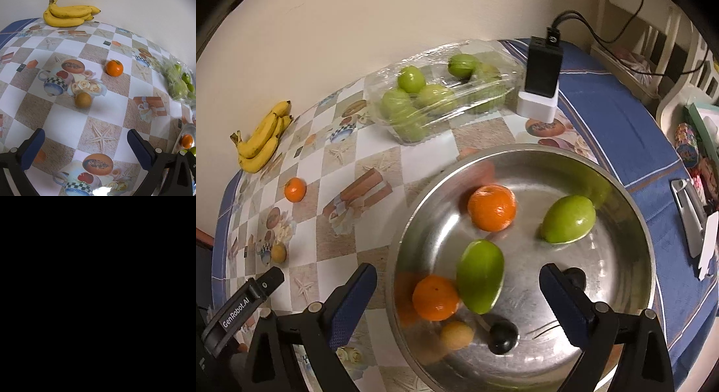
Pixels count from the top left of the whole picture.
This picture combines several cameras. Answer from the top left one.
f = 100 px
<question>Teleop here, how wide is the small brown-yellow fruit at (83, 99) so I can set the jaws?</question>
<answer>2.9 centimetres</answer>
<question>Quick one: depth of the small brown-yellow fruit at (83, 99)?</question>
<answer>15.9 centimetres</answer>
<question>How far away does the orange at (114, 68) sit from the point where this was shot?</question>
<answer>18.1 centimetres</answer>
